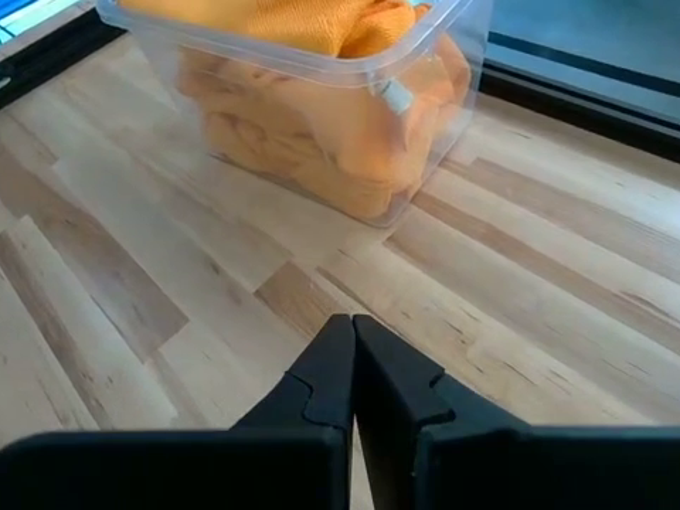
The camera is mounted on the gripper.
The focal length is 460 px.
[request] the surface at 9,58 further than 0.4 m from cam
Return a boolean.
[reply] True
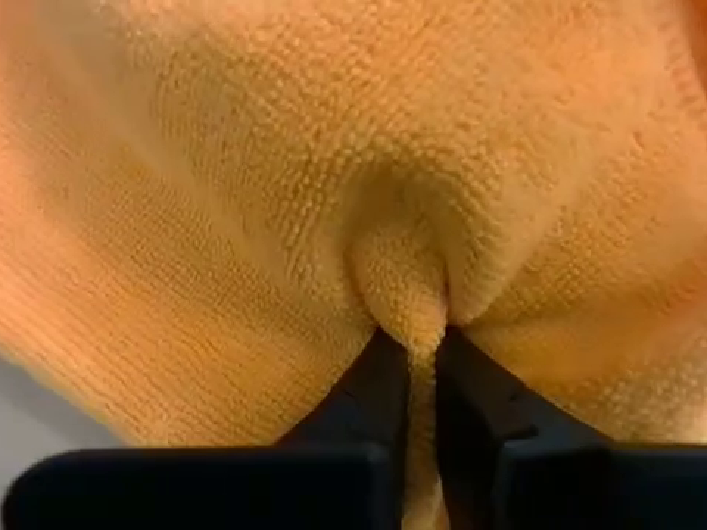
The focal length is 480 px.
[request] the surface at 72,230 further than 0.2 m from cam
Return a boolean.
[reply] False
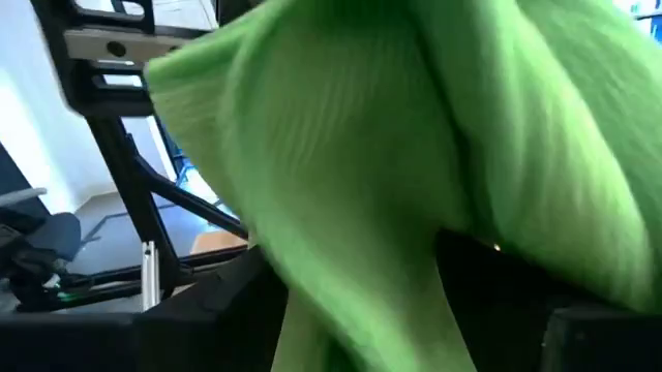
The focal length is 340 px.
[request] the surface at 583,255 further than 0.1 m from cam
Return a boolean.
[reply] False
